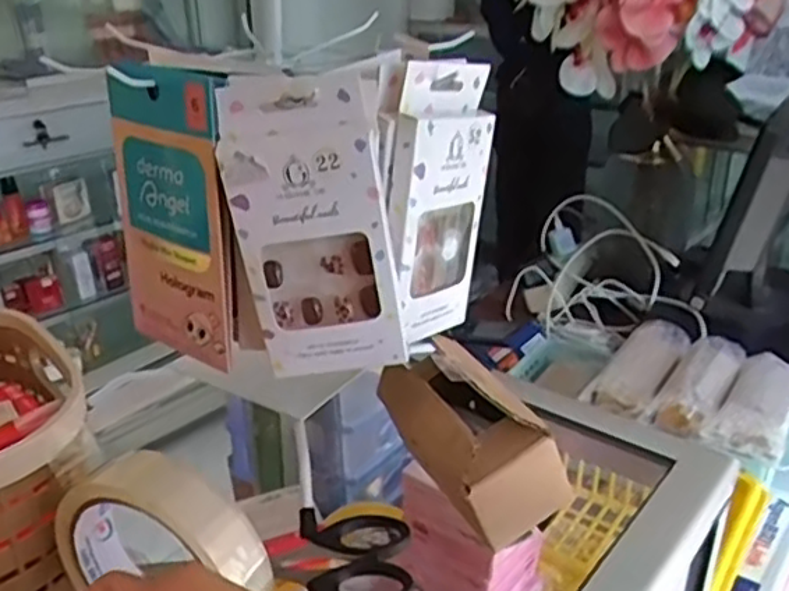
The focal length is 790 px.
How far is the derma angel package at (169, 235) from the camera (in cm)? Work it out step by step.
Edges: (167, 66), (179, 352)
Physical span ≈ 13.8 cm
Span in pixels = √((179 - 167)² + (352 - 66)²) = 286 px
Distance from the camera = focal length × physical span / span in pixels = 790 × 13.8 / 286 = 38.1 cm
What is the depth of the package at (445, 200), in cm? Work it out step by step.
Edges: (438, 59), (445, 330)
Physical span ≈ 14.1 cm
Span in pixels = √((445 - 438)² + (330 - 59)²) = 271 px
Distance from the camera = focal length × physical span / span in pixels = 790 × 14.1 / 271 = 41.1 cm
